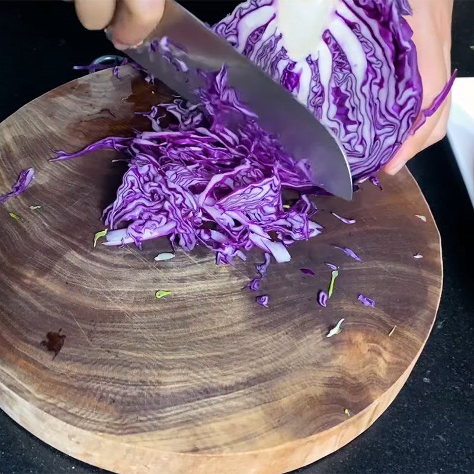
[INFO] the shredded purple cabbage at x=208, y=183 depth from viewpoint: 74.3 cm
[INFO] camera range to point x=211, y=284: 69.5 cm
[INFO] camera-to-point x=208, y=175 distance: 75.8 cm
